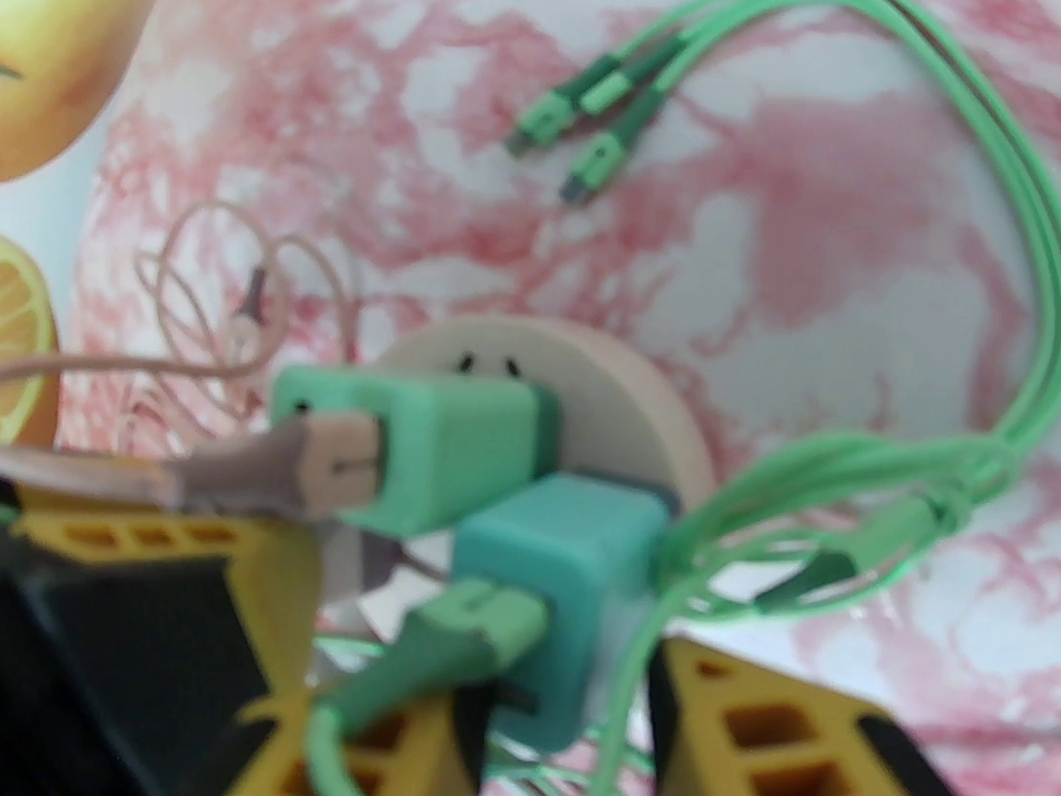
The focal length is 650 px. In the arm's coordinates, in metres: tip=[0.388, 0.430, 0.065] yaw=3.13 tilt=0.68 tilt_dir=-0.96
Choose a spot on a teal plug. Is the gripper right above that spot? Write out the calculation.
Teal plug: at (558, 574)
Spot straight below the gripper: (582, 676)
Gap right in the picture ≈ -0.002 m
Gap up in the picture ≈ 0.017 m
Picture right, in the arm's axes = (cos(yaw), sin(yaw)) = (cos(3.13), sin(3.13)) = (-1.000, 0.012)
Picture up, in the arm's axes = (-sin(yaw), cos(yaw)) = (-0.012, -1.000)
Move = gap right * picture right + gap up * picture up = -0.002 * (-1.000, 0.012) + 0.017 * (-0.012, -1.000) = (0.002, -0.017) m
Target = tip + move = (0.388, 0.430) + (0.002, -0.017) = (0.390, 0.413) m
Length of the move = sqrt(0.002^2 + (-0.017)^2) = 0.017 m
Lined up (within 0.02 m)? 0.017 < 0.02, so yes
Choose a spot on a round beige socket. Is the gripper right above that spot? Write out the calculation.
Round beige socket: at (608, 373)
Spot straight below the gripper: (582, 676)
Gap right in the picture ≈ -0.011 m, after correcting for the viewing angle (in raw pixels, the point is right of the landing spot)
Gap up in the picture ≈ 0.048 m
Picture right, in the arm's axes = (cos(yaw), sin(yaw)) = (cos(3.13), sin(3.13)) = (-1.000, 0.012)
Picture up, in the arm's axes = (-sin(yaw), cos(yaw)) = (-0.012, -1.000)
Move = gap right * picture right + gap up * picture up = -0.011 * (-1.000, 0.012) + 0.048 * (-0.012, -1.000) = (0.010, -0.048) m
Target = tip + move = (0.388, 0.430) + (0.010, -0.048) = (0.398, 0.382) m
Length of the move = sqrt(0.010^2 + (-0.048)^2) = 0.049 m
Lined up (within 0.02 m)? 0.049 >= 0.02, so no
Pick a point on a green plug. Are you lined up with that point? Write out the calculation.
Green plug: at (424, 451)
Spot straight below the gripper: (582, 676)
Gap right in the picture ≈ -0.028 m
Gap up in the picture ≈ 0.034 m
Picture right, in the arm's axes = (cos(yaw), sin(yaw)) = (cos(3.13), sin(3.13)) = (-1.000, 0.012)
Picture up, in the arm's axes = (-sin(yaw), cos(yaw)) = (-0.012, -1.000)
Move = gap right * picture right + gap up * picture up = -0.028 * (-1.000, 0.012) + 0.034 * (-0.012, -1.000) = (0.028, -0.034) m
Target = tip + move = (0.388, 0.430) + (0.028, -0.034) = (0.416, 0.396) m
Length of the move = sqrt(0.028^2 + (-0.034)^2) = 0.044 m
Lined up (within 0.02 m)? 0.044 >= 0.02, so no
